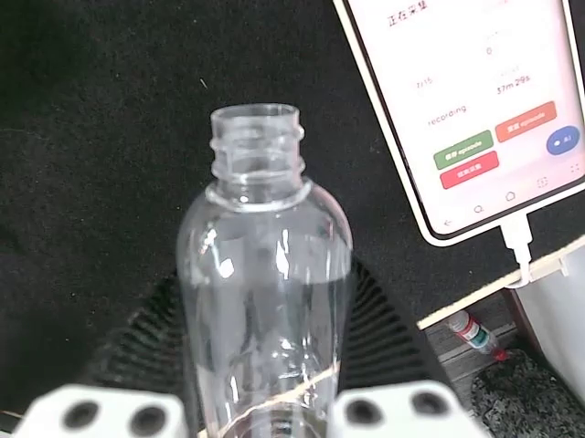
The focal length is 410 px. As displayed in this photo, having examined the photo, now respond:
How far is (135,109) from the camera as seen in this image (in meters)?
0.161

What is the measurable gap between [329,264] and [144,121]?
0.099 metres

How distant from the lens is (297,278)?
0.105m

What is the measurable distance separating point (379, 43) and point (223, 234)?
0.096 meters

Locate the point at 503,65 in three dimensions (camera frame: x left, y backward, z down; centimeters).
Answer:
(-8.1, -15.6, -5.6)

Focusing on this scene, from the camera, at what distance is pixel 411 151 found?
0.167 meters

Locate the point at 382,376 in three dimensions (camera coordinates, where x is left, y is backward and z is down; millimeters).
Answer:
(-20, -87, 34)

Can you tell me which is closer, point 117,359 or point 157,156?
point 117,359

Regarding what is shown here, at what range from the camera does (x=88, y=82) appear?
0.157 m

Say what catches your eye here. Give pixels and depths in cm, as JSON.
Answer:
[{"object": "phone", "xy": [465, 99], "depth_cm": 16.0}]

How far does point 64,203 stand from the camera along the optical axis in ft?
0.572

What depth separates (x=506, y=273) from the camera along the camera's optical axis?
19.8cm

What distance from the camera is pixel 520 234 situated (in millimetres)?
186

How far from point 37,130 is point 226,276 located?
112mm

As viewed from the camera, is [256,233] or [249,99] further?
[249,99]

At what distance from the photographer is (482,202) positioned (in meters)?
0.177

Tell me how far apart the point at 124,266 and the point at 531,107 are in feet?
0.598
